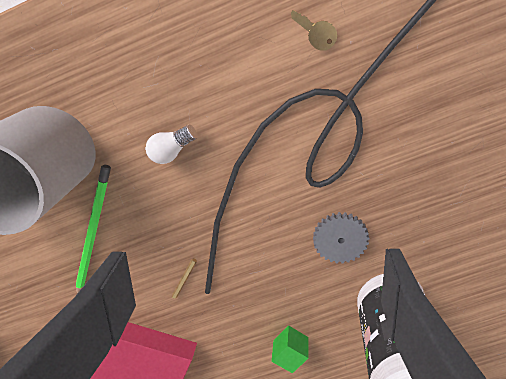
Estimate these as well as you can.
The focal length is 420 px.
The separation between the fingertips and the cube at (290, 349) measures 30.8 cm.
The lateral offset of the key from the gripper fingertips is 2.9 cm right.
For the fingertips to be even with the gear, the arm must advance 20.7 cm.
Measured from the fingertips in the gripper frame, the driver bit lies 9.7 cm left, 17.4 cm down and 21.3 cm forward.
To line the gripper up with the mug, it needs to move 16.4 cm left.
